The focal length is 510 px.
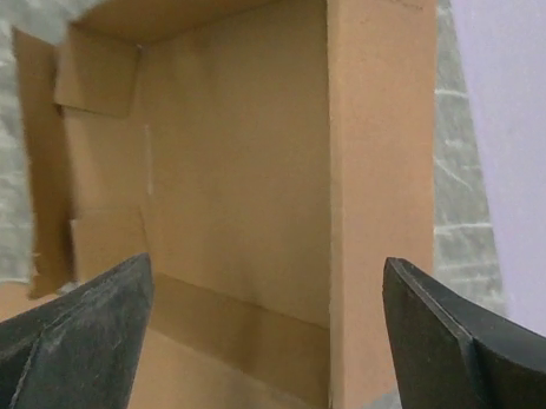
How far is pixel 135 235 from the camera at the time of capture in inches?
16.05

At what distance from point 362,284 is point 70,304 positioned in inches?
4.26

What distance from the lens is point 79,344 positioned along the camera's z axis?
0.317 feet

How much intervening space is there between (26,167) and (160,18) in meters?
0.131

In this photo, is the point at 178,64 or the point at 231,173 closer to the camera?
the point at 231,173

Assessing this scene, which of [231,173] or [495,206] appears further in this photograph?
[495,206]

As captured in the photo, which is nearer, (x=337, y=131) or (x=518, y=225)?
(x=337, y=131)

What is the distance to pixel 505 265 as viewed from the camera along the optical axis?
1.927 feet

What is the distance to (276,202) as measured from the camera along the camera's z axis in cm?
29.3

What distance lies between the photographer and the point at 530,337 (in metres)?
0.082

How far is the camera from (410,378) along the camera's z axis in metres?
0.112

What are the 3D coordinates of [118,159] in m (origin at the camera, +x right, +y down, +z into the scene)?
(-0.119, -0.035, 0.399)

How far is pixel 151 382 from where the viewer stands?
266mm

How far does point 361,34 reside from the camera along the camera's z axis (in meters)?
0.176

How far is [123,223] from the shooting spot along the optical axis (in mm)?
404

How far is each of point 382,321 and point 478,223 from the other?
42.7 centimetres

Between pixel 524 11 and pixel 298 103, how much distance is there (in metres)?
0.326

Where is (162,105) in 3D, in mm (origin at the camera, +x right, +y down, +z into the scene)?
(-83, -74, 386)

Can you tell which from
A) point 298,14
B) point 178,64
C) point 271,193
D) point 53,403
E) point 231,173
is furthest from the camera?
point 178,64

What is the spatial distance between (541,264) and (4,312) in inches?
20.30

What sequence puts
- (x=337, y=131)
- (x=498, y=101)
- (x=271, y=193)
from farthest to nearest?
1. (x=498, y=101)
2. (x=271, y=193)
3. (x=337, y=131)

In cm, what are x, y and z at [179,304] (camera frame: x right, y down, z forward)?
(-5.9, 6.3, 32.6)

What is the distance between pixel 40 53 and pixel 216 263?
0.187m
